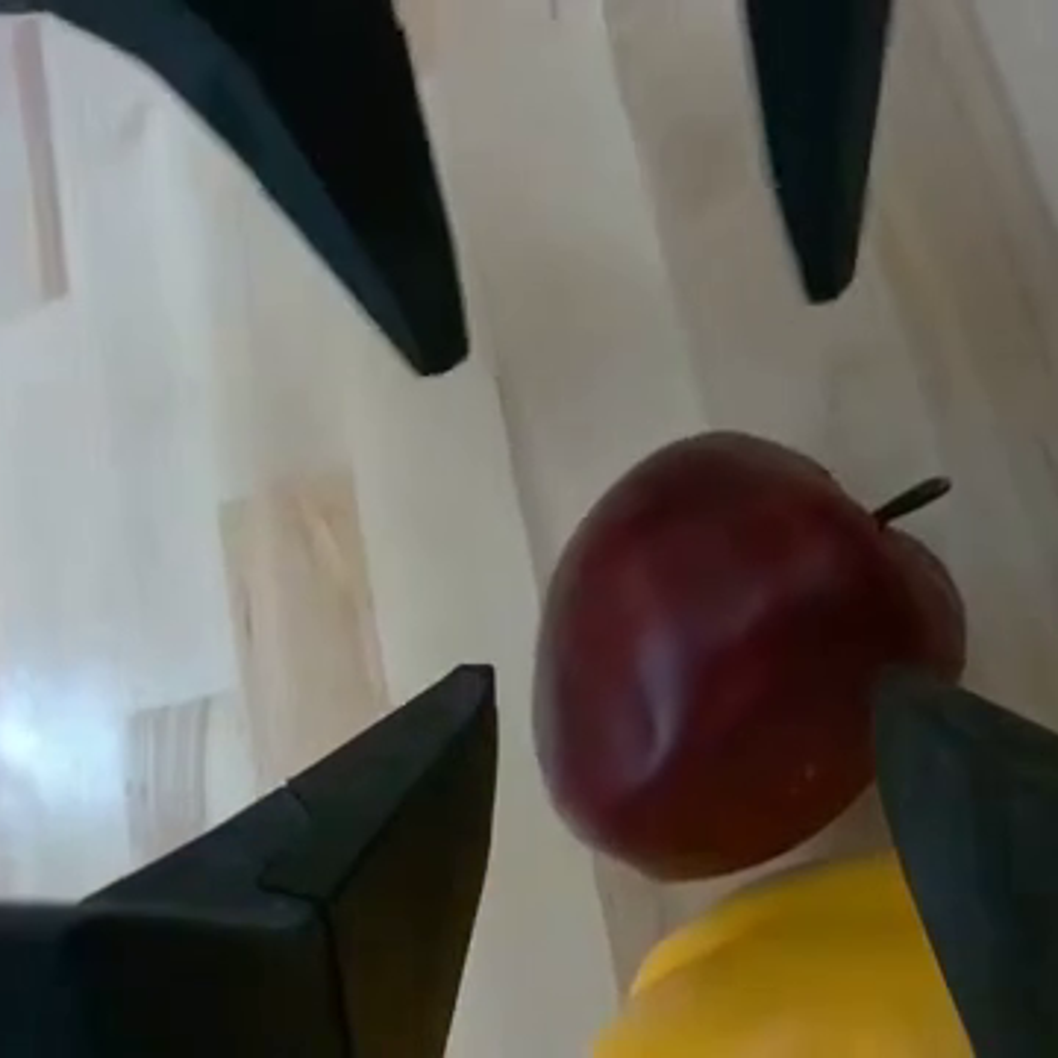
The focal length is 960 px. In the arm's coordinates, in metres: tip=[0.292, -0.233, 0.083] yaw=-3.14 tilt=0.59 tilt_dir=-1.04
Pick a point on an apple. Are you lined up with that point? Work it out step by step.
Apple: at (747, 592)
Spot straight below the gripper: (740, 699)
Offset right in the image ≈ 0.001 m
Offset up in the image ≈ 0.016 m
Image right, in the arm's axes = (cos(yaw), sin(yaw)) = (cos(-3.14), sin(-3.14)) = (-1.000, -0.002)
Image up, in the arm's axes = (-sin(yaw), cos(yaw)) = (0.002, -1.000)
Move = offset right × image right + offset up × image up = 0.001 × (-1.000, -0.002) + 0.016 × (0.002, -1.000) = (-0.001, -0.016) m
Target = tip + move = (0.292, -0.233) + (-0.001, -0.016) = (0.291, -0.249) m
Distance to move = √((-0.001)² + (-0.016)²) = 0.016 m
Lined up (within 0.02 m)? 0.016 < 0.02, so yes
